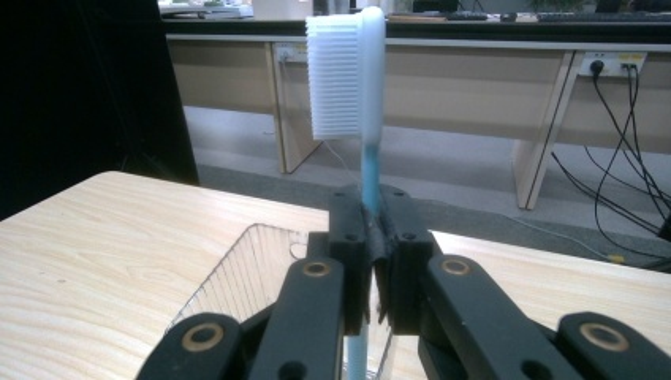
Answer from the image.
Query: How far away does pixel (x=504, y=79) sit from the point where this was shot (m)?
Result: 1.321 meters.
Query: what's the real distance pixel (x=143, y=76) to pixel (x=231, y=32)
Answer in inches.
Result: ~16.9 inches
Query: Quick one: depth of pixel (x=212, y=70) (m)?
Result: Depth: 1.757 meters.
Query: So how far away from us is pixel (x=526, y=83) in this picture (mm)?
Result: The depth is 1298 millimeters.
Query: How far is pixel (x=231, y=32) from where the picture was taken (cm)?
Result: Somewhere near 114.7 centimeters.
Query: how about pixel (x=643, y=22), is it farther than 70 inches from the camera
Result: no
